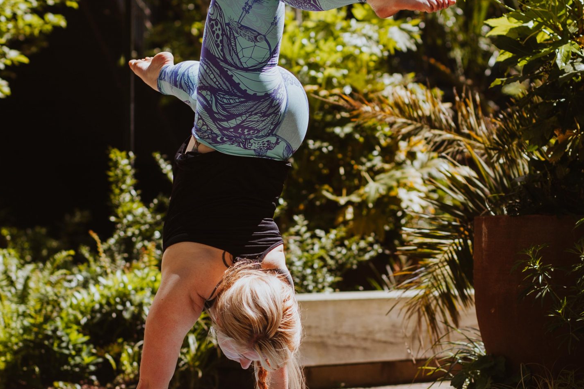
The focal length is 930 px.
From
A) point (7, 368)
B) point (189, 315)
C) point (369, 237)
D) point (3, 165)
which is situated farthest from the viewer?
point (3, 165)

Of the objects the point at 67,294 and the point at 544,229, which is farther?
the point at 67,294

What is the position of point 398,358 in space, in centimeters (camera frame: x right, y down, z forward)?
(83, 129, 725)

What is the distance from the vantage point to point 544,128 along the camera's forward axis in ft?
14.7

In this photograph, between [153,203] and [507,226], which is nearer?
[507,226]

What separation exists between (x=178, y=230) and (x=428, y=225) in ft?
8.70

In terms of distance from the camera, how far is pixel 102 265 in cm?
803

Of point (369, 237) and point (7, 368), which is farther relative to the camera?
point (369, 237)

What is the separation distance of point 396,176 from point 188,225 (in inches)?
193

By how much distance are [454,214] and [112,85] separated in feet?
36.3

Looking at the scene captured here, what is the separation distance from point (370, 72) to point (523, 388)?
5.31 meters

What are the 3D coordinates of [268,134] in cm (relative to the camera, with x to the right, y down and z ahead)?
(-9, -22, 346)

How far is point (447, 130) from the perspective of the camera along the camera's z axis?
270 inches

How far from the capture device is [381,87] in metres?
8.78

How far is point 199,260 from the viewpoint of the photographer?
3.40 m

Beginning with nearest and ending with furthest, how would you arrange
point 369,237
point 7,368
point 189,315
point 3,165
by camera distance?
point 189,315 < point 7,368 < point 369,237 < point 3,165

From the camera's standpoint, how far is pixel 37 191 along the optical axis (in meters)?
17.6

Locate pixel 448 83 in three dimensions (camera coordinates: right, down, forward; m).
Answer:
(2.60, -1.86, 15.46)

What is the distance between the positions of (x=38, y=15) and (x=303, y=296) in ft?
13.7

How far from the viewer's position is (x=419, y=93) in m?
7.48

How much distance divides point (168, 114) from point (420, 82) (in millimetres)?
6026

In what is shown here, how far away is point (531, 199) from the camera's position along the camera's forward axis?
4.81m

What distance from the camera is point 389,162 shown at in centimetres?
899
